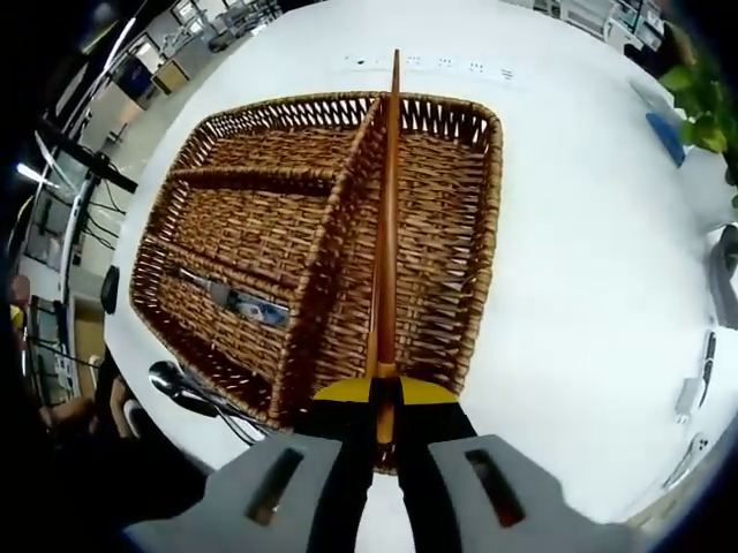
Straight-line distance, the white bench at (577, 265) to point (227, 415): 346 mm.
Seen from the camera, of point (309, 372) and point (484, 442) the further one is point (309, 372).
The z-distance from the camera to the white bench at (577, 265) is 159 mm.
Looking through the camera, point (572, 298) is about 154 mm away.
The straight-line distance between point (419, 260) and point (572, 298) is 133 mm.
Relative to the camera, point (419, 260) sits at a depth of 173 mm.
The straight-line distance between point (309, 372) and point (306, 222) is 119 mm.
